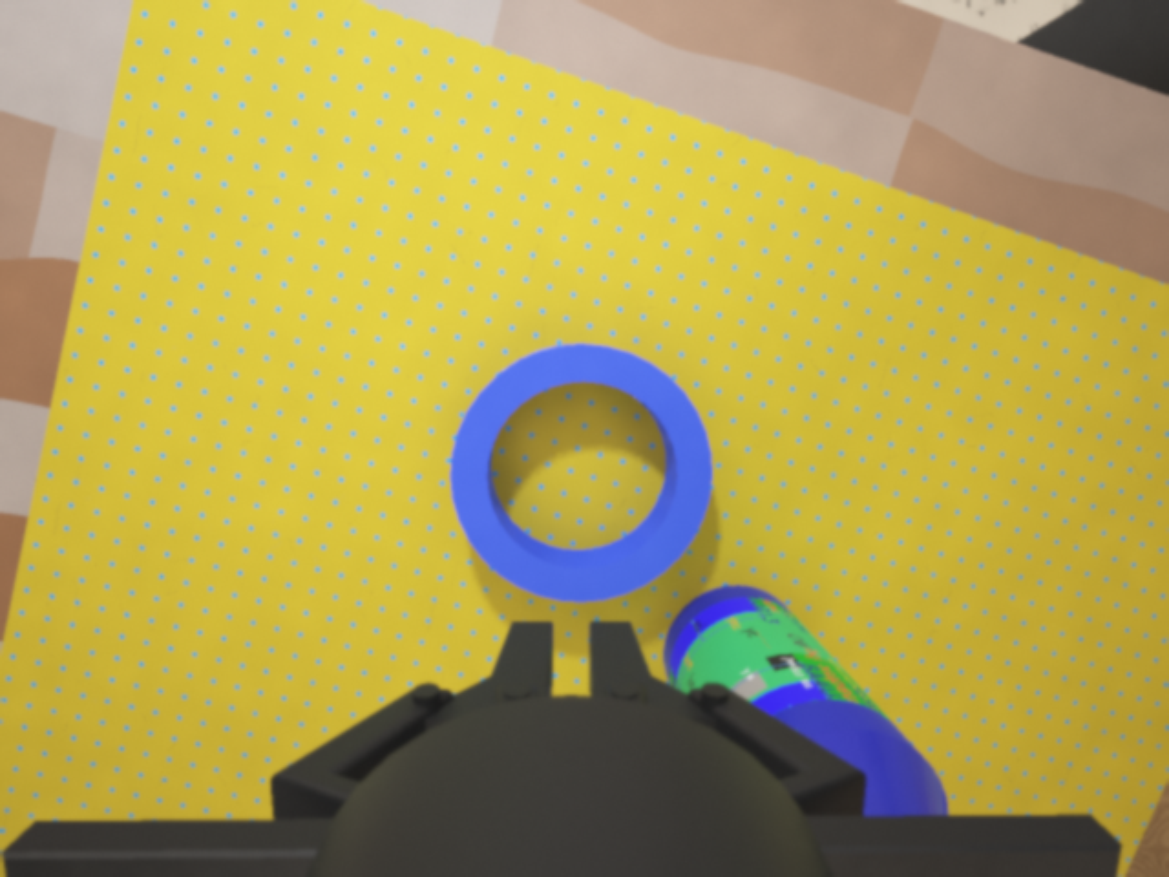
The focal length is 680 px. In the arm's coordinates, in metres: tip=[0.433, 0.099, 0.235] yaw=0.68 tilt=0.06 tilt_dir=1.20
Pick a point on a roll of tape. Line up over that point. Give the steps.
Roll of tape: at (614, 558)
Spot straight below the gripper: (554, 493)
Offset right in the picture ≈ 0.025 m
Offset up in the picture ≈ -0.023 m
Picture right, in the arm's axes = (cos(yaw), sin(yaw)) = (cos(0.68), sin(0.68)) = (0.778, 0.629)
Picture up, in the arm's axes = (-sin(yaw), cos(yaw)) = (-0.629, 0.778)
Move = offset right × picture right + offset up × picture up = 0.025 × (0.778, 0.629) + (-0.023) × (-0.629, 0.778) = (0.034, -0.002) m
New position = tip + move = (0.433, 0.099) + (0.034, -0.002) = (0.467, 0.097) m
Distance to move = √(0.034² + (-0.002)²) = 0.034 m
Lined up before the move (within 0.02 m)? 0.034 ≥ 0.02, so no
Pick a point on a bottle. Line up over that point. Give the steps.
Bottle: at (799, 691)
Spot straight below the gripper: (554, 493)
Offset right in the picture ≈ 0.076 m
Offset up in the picture ≈ -0.044 m
Picture right, in the arm's axes = (cos(yaw), sin(yaw)) = (cos(0.68), sin(0.68)) = (0.778, 0.629)
Picture up, in the arm's axes = (-sin(yaw), cos(yaw)) = (-0.629, 0.778)
Move = offset right × picture right + offset up × picture up = 0.076 × (0.778, 0.629) + (-0.044) × (-0.629, 0.778) = (0.087, 0.014) m
New position = tip + move = (0.433, 0.099) + (0.087, 0.014) = (0.520, 0.113) m
Distance to move = √(0.087² + 0.014²) = 0.088 m
Lined up before the move (within 0.02 m)? 0.088 ≥ 0.02, so no
